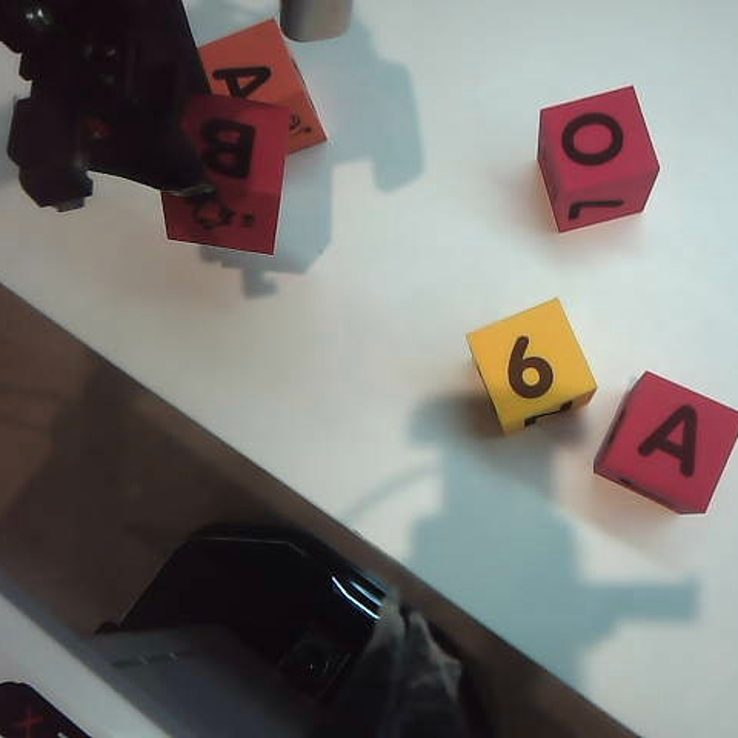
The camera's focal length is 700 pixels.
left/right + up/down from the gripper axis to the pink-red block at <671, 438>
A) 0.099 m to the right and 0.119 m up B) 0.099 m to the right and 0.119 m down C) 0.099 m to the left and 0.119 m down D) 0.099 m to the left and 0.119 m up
B)
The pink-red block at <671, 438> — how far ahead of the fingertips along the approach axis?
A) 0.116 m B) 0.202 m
B)
